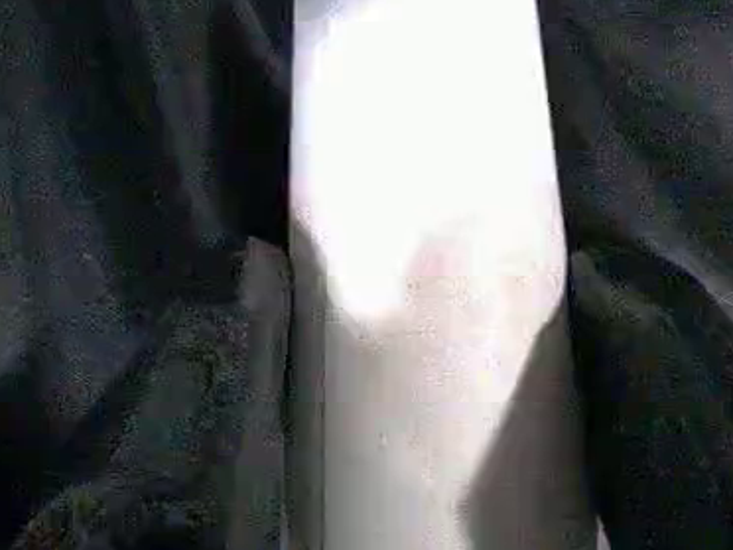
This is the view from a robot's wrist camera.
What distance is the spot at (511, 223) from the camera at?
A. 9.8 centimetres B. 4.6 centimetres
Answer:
A
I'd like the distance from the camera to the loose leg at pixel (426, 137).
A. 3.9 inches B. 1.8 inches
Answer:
A
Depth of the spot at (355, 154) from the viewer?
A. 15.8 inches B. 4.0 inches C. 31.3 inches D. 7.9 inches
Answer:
B
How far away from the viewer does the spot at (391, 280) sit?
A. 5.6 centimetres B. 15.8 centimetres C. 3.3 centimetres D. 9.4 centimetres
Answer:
D
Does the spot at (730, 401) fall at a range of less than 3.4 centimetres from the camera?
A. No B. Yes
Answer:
A
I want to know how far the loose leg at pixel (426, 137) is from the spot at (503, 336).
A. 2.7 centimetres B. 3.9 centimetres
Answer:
A
